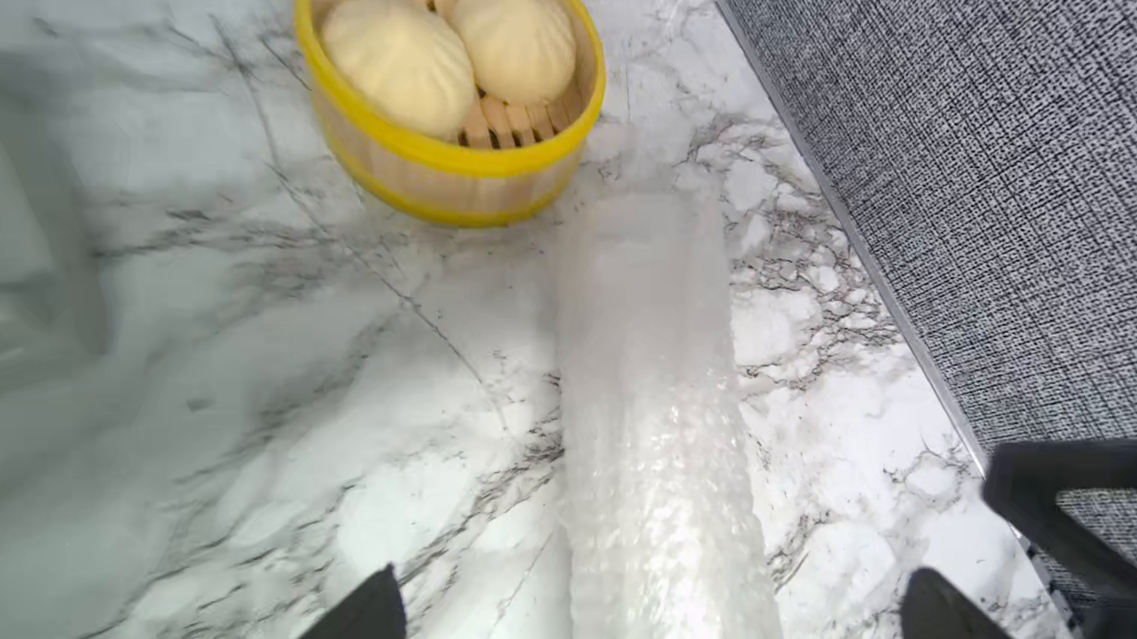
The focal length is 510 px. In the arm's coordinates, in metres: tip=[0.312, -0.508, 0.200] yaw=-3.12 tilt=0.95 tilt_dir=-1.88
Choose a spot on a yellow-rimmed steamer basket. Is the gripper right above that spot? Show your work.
Yellow-rimmed steamer basket: pixel (488, 179)
Spot straight below the gripper: (485, 563)
Gap right in the image ≈ -0.026 m
Gap up in the image ≈ 0.168 m
Image right, in the arm's axes = (cos(yaw), sin(yaw)) = (cos(-3.12), sin(-3.12)) = (-1.000, -0.022)
Image up, in the arm's axes = (-sin(yaw), cos(yaw)) = (0.022, -1.000)
Move = gap right × image right + gap up × image up = -0.026 × (-1.000, -0.022) + 0.168 × (0.022, -1.000) = (0.030, -0.167) m
Goal = tip + move = (0.312, -0.508) + (0.030, -0.167) = (0.342, -0.675) m
Distance to move = √(0.030² + (-0.167)²) = 0.170 m
Lined up (within 0.02 m)? 0.170 ≥ 0.02, so no
